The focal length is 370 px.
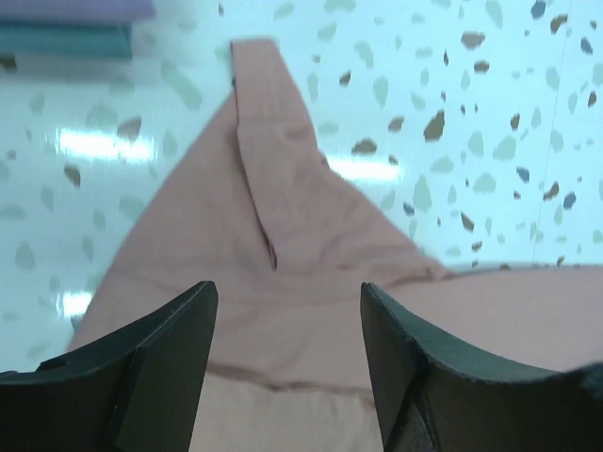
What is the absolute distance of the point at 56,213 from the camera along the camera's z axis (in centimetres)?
20.8

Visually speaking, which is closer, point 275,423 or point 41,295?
point 41,295

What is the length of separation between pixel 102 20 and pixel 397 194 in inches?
7.86

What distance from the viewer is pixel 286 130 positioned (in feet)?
0.781

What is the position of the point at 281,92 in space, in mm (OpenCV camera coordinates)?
(-17, -87, 235)

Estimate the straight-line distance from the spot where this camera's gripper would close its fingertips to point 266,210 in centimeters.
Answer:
10.1

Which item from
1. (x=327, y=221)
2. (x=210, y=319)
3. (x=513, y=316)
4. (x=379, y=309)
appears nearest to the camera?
(x=379, y=309)

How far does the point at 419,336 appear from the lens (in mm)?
89

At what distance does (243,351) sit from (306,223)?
3.82 inches

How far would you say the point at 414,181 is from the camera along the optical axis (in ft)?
0.884

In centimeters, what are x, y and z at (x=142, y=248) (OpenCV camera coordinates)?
(-10.1, 1.2, 22.3)

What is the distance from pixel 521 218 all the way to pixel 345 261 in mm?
159

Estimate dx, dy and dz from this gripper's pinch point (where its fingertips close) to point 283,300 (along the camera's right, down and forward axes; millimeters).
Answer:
(-9, 25, 104)

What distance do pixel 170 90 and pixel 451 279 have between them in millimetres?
241

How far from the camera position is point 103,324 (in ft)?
0.727

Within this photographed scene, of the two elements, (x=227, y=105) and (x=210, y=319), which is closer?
(x=210, y=319)

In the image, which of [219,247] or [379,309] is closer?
[379,309]

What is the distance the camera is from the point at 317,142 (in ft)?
0.807

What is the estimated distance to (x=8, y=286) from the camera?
0.676ft

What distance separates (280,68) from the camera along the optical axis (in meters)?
0.233

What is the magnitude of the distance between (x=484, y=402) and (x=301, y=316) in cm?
21.4

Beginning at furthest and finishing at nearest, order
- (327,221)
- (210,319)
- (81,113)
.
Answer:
(327,221)
(81,113)
(210,319)

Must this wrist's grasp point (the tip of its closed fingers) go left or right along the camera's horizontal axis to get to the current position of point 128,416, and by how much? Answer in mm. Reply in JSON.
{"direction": "left", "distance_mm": 28}

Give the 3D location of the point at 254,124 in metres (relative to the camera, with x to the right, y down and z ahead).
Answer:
(-0.033, -0.066, 0.232)

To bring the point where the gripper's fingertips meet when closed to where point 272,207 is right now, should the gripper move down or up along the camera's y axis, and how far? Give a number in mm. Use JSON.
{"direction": "up", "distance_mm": 38}

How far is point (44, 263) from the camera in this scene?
21.0cm

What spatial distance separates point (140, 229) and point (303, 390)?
0.521 feet
